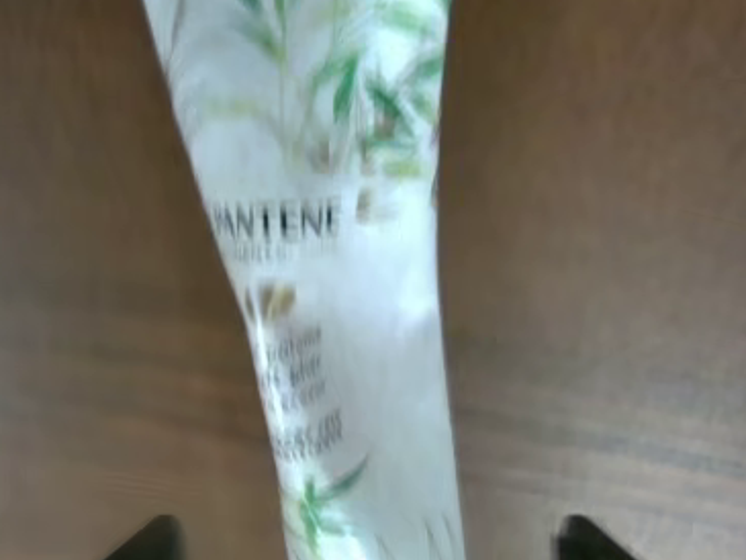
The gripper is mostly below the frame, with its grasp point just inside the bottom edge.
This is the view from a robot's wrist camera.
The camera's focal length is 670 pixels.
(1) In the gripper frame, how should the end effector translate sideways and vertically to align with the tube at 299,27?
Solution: Left by 0.01 m, then up by 0.07 m.
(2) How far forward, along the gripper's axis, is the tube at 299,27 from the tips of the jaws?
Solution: 0.04 m.
